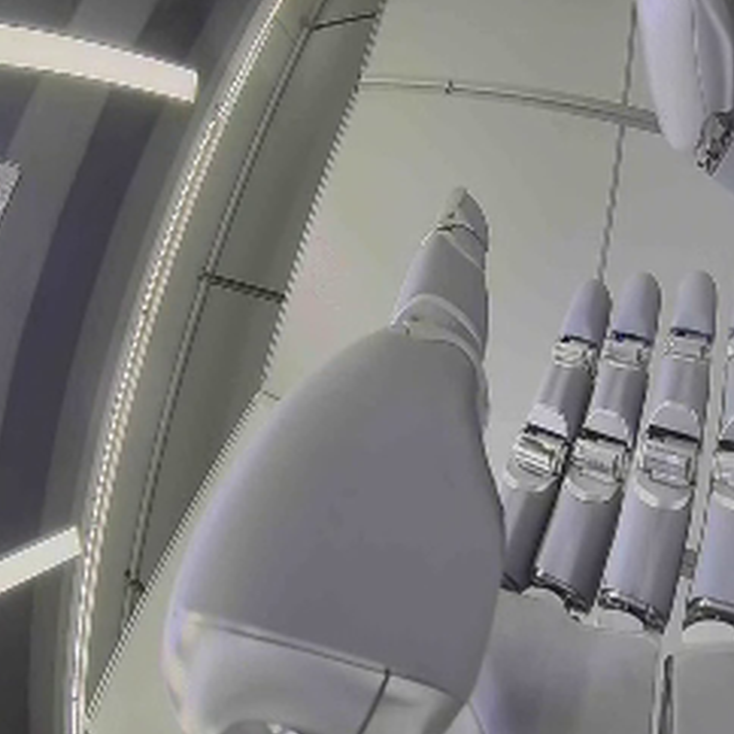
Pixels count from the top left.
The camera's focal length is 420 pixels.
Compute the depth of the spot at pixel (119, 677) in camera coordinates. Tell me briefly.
Estimated at 2.7ft.

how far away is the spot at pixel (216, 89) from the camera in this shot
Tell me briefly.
4.8ft, roughly.

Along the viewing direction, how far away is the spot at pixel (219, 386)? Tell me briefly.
Roughly 5.4ft from the viewpoint.

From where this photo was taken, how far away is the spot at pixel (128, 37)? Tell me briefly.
5.4ft from the camera.

